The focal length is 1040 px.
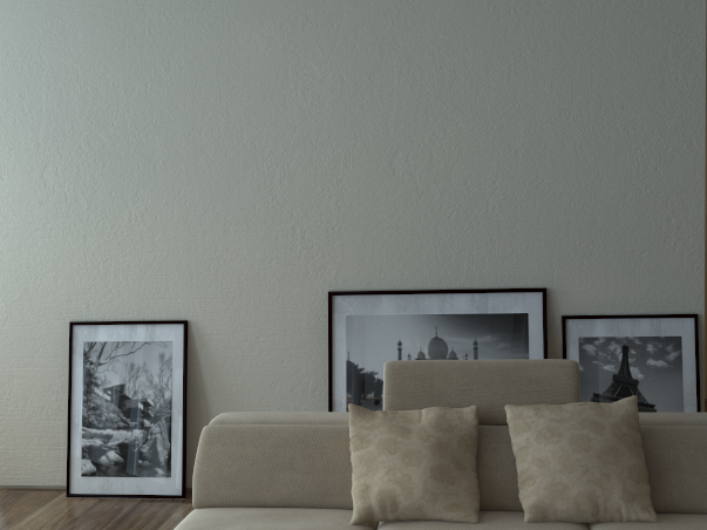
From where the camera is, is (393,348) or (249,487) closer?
(249,487)

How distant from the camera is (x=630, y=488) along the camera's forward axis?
3.83 m

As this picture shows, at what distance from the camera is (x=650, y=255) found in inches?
218

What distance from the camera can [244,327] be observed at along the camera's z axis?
5.83 m

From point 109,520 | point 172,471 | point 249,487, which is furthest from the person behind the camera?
point 172,471

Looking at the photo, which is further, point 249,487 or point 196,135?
point 196,135

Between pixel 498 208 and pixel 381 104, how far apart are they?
84 cm

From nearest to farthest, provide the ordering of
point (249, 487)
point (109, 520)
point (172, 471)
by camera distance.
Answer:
point (249, 487) < point (109, 520) < point (172, 471)

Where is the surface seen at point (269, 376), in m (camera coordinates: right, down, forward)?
(-0.48, 0.63, 5.83)

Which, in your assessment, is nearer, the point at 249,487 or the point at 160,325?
the point at 249,487

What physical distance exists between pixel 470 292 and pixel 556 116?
1032mm

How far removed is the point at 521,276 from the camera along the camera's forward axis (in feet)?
18.5

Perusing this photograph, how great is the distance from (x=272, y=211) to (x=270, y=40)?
93 cm

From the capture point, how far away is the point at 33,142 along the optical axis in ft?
19.5

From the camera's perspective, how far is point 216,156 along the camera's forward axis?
5.81 meters

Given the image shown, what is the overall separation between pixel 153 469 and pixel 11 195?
1.78 meters

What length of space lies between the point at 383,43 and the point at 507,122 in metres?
0.79

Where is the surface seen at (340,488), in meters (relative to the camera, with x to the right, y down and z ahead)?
(-0.05, 0.89, 4.10)

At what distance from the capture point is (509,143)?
5.61m

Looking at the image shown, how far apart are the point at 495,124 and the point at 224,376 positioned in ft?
6.71

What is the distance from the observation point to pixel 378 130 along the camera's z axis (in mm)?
5690

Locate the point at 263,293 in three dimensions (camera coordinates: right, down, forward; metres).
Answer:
(-0.51, 0.16, 5.81)

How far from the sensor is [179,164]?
5834 mm
